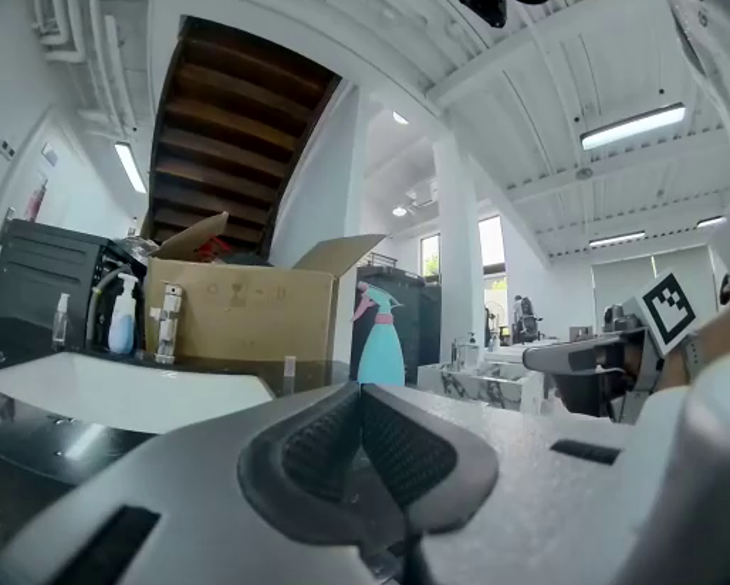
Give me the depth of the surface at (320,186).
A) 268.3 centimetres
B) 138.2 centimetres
B)
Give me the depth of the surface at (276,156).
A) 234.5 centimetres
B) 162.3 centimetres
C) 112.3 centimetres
B)
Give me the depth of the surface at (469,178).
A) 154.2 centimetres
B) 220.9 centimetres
A)
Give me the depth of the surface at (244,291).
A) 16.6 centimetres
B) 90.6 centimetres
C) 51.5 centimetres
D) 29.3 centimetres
C)
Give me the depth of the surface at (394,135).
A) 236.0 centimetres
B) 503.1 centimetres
A)
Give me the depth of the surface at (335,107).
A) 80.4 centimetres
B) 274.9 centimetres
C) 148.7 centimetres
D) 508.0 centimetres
C)
